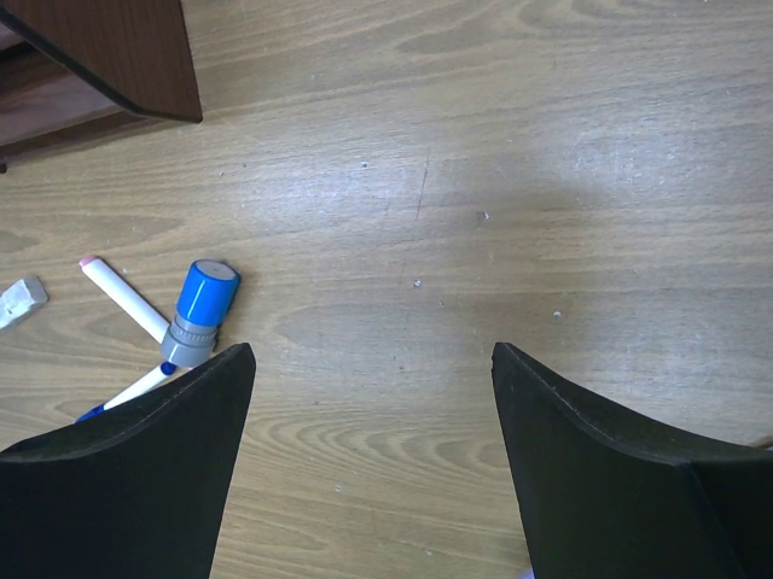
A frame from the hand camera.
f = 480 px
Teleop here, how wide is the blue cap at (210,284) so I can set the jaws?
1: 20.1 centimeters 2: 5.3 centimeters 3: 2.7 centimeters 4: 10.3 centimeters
3
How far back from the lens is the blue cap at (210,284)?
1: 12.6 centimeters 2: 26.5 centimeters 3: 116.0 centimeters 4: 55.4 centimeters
2
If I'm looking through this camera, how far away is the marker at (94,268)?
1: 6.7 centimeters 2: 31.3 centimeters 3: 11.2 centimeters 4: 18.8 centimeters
2
